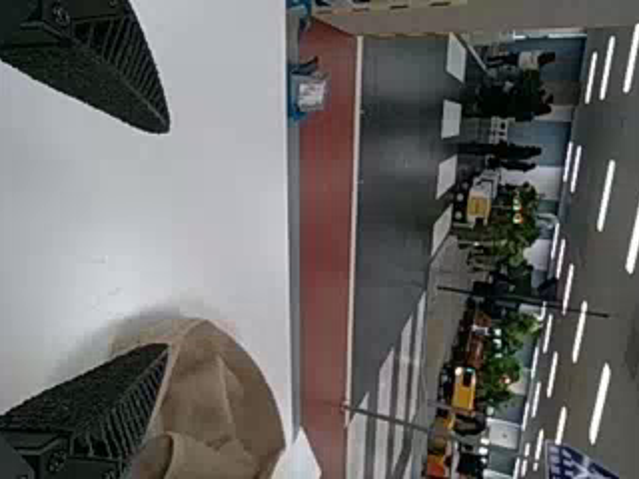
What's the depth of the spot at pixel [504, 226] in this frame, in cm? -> ~880.4 centimetres.
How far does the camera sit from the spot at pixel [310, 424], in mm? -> ~3528 millimetres.
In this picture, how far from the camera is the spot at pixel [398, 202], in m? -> ~4.446 metres.
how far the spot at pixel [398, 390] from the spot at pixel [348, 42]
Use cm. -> ~431.4 centimetres.
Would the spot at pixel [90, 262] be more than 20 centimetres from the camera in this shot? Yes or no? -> Yes.
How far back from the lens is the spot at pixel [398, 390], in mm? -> ~5529 millimetres.
